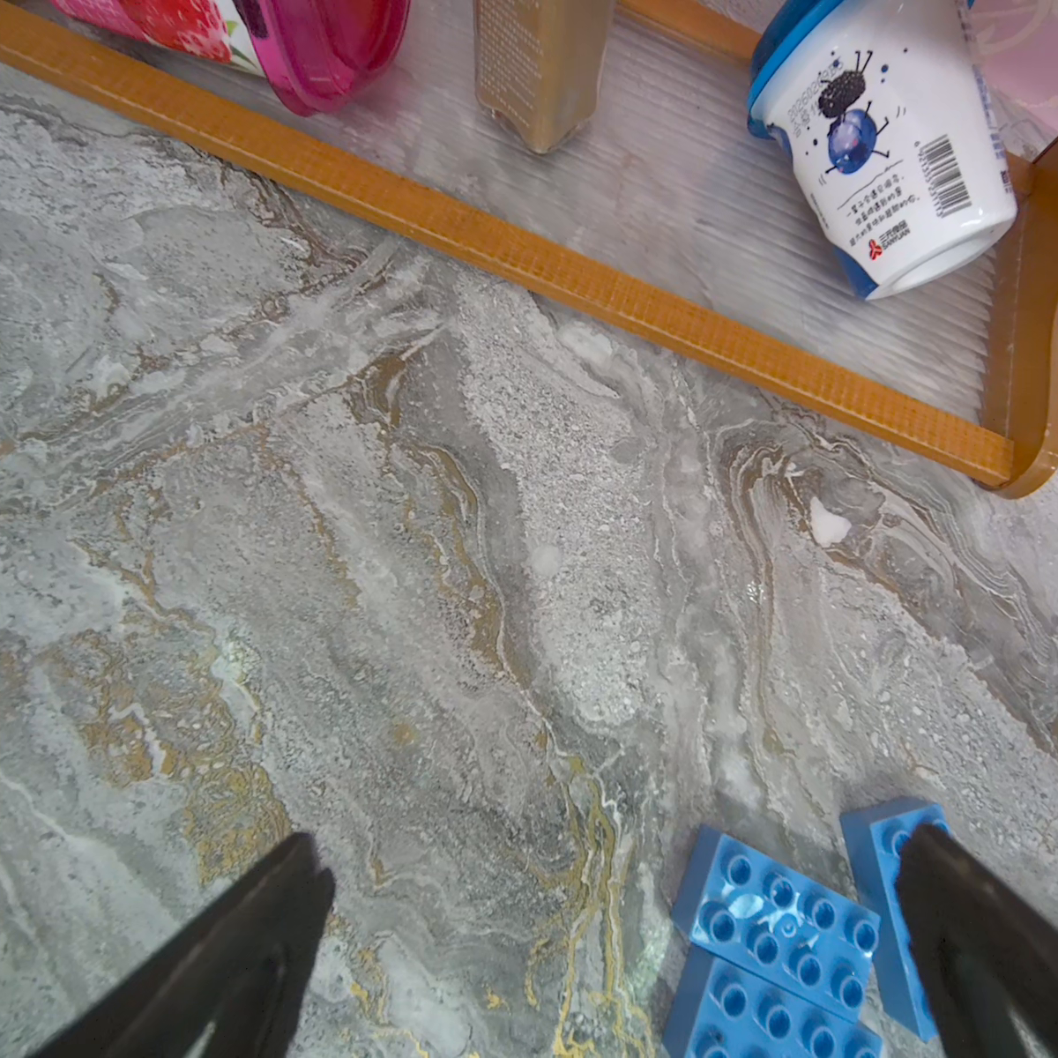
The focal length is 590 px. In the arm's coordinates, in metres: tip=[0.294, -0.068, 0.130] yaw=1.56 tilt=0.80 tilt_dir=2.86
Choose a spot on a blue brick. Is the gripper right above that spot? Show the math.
Blue brick: at (789, 931)
Going straight down, the gripper lands at: (524, 780)
Gap right in the picture ≈ 0.086 m
Gap up in the picture ≈ -0.044 m
Picture right, in the arm's axes = (cos(yaw), sin(yaw)) = (cos(1.56), sin(1.56)) = (0.011, 1.000)
Picture up, in the arm's axes = (-sin(yaw), cos(yaw)) = (-1.000, 0.011)
Move = gap right × picture right + gap up × picture up = 0.086 × (0.011, 1.000) + (-0.044) × (-1.000, 0.011) = (0.045, 0.086) m
Goal = tip + move = (0.294, -0.068) + (0.045, 0.086) = (0.339, 0.018) m
Distance to move = √(0.045² + 0.086²) = 0.097 m
Lined up (within 0.02 m)? 0.097 ≥ 0.02, so no
